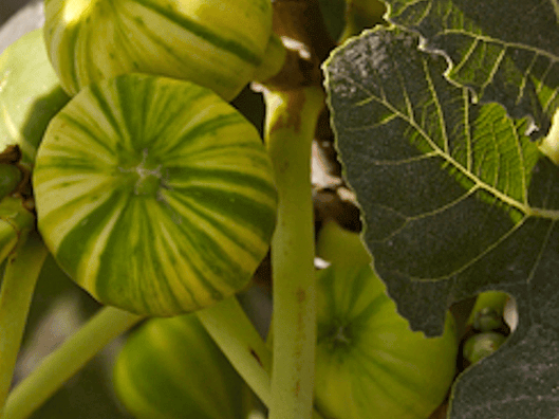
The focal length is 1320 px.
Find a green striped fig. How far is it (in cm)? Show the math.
Pixel: (153, 195)
Endpoints: (60, 112), (250, 275)
Size in pixels = √((250 - 60)² + (275 - 112)²) = 250 px
Physical size ≈ 4.2 cm
Depth = focal length × physical size / size in pixels = 1320 × 4.2 / 250 = 22.2 cm
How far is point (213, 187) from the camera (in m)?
0.220
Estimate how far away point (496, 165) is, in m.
0.229
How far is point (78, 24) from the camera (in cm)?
23.3
